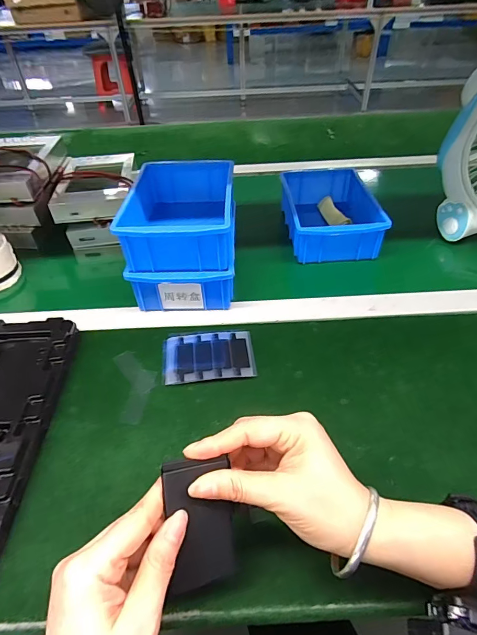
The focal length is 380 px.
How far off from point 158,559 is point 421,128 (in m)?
1.171

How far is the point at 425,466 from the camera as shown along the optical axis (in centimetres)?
35.1

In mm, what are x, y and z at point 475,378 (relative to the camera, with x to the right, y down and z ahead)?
(259, 67, 417)

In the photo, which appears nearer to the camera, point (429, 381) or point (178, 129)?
point (429, 381)

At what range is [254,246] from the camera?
716 mm

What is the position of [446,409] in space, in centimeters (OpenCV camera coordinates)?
(21.6, 9.5, 39.6)

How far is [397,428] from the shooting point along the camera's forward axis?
0.377 meters

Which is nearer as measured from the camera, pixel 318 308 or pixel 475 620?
pixel 475 620

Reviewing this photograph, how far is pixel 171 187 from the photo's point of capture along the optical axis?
23.06 inches

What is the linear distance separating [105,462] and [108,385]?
0.298ft

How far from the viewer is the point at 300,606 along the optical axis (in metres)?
0.275

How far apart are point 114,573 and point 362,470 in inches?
9.14

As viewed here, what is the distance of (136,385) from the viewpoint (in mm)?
422

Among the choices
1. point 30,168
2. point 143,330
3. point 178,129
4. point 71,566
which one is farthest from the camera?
point 178,129

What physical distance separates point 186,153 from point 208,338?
65.8 centimetres

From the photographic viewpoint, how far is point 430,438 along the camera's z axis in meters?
0.369

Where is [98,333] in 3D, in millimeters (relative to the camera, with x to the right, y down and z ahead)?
(-178, 21, 482)

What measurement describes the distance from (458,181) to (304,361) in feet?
1.298

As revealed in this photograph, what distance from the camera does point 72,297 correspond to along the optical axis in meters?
0.733

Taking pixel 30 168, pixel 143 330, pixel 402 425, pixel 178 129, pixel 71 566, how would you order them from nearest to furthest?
1. pixel 71 566
2. pixel 402 425
3. pixel 143 330
4. pixel 30 168
5. pixel 178 129

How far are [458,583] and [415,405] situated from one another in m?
0.192

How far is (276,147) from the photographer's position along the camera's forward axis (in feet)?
3.187

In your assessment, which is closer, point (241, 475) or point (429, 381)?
point (241, 475)
